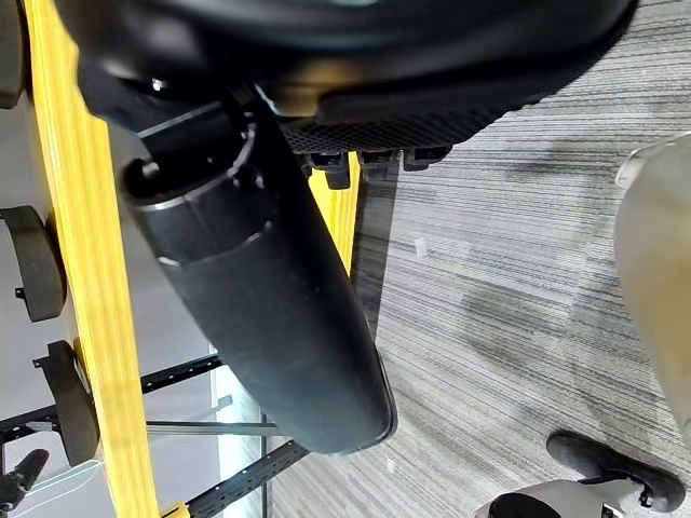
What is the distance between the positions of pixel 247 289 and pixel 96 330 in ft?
1.342

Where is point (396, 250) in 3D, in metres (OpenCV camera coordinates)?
(0.126, -0.043, 0.809)

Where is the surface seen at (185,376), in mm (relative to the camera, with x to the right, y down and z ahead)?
(-488, 328, 987)

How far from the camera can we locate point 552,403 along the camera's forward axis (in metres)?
0.598

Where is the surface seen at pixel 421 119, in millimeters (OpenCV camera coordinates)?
(14, -27, 59)

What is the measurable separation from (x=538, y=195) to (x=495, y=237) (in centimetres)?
10.3

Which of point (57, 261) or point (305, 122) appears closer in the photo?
point (305, 122)

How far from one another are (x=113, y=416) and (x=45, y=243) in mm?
229

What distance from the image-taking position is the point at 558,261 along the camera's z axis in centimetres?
56.7

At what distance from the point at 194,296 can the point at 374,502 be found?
113.9 cm

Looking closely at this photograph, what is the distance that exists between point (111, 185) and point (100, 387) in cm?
24.0

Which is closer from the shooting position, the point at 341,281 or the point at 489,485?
the point at 341,281

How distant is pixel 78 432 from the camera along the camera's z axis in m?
0.447

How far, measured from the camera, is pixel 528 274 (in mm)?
603

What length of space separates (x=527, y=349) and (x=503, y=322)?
62 millimetres

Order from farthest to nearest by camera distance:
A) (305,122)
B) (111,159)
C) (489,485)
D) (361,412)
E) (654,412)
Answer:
(489,485), (654,412), (111,159), (361,412), (305,122)

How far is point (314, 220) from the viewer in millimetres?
69

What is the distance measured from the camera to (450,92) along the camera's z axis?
2.03 inches

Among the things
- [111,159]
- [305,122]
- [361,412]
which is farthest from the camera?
[111,159]

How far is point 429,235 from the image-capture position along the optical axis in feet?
2.429

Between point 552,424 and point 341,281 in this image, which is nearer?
point 341,281

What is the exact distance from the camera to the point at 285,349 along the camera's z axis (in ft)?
0.243

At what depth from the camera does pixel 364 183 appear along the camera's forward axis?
2.813 feet
